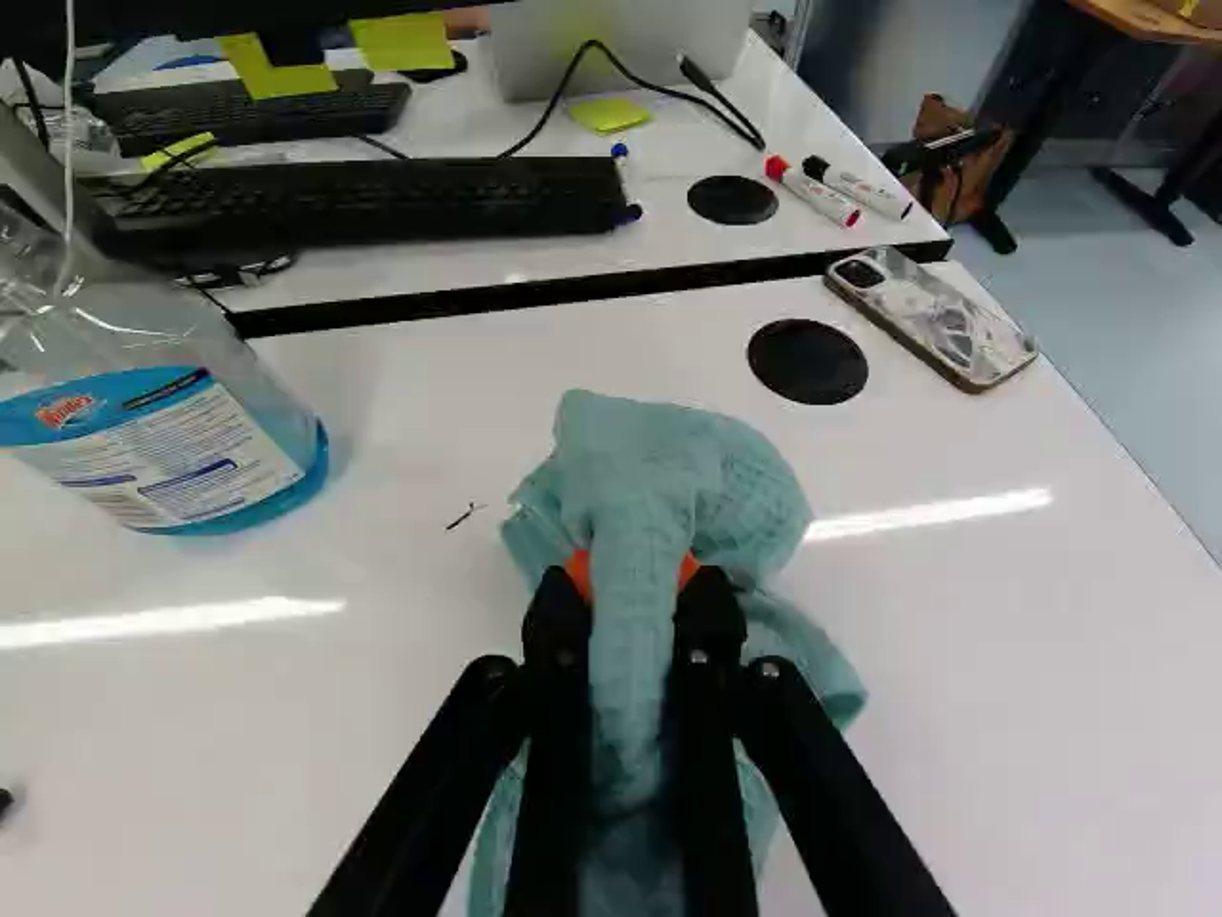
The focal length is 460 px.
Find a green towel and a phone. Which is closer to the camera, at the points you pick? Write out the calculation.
Green towel: pixel (659, 478), depth ≈ 14.2 cm
Phone: pixel (932, 316), depth ≈ 36.2 cm
Depths: 14.2 < 36.2
Closer: green towel
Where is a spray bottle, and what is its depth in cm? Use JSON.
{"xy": [182, 430], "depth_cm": 20.5}
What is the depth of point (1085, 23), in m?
1.28
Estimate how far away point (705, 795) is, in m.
0.09
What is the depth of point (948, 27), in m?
1.60
